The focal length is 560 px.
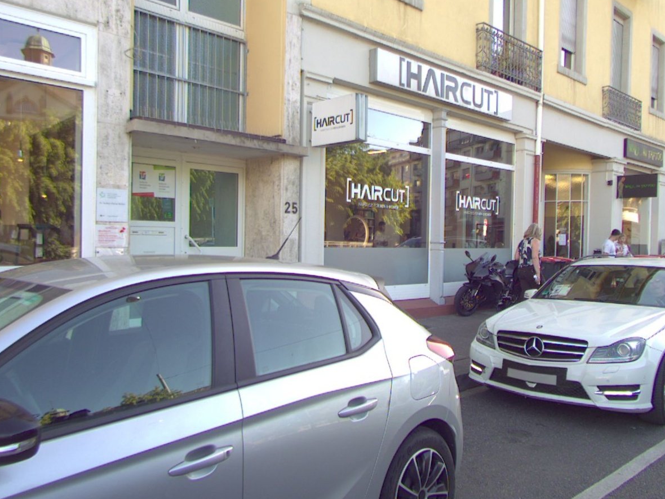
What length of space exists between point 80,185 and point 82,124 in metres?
0.63

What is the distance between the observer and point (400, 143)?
31.6ft

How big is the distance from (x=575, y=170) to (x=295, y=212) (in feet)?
38.4

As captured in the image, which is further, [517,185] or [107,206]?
[517,185]

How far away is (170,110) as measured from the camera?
294 inches

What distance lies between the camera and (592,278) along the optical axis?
702 cm

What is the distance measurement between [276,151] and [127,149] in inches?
77.4

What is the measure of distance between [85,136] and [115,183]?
566mm

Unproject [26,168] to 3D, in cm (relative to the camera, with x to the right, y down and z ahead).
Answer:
(-463, -117, 829)

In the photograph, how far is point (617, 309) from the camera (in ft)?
17.8

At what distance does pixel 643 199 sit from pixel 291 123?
1488 cm

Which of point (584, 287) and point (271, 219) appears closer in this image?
point (584, 287)

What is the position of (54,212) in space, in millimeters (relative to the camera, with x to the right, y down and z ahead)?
(-3650, -464, 7203)

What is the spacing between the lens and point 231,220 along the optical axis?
340 inches

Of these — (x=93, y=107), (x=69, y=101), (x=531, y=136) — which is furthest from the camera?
(x=531, y=136)

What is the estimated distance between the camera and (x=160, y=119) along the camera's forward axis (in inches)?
245

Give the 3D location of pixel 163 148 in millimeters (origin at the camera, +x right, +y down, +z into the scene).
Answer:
(-2268, -1298, 7379)

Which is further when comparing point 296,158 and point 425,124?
point 425,124

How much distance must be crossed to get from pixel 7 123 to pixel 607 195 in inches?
568

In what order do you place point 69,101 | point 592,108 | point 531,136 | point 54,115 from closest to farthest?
point 69,101
point 54,115
point 531,136
point 592,108

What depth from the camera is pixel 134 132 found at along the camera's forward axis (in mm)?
6435

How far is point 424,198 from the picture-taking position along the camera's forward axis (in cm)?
1043

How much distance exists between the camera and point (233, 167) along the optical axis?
26.7 ft
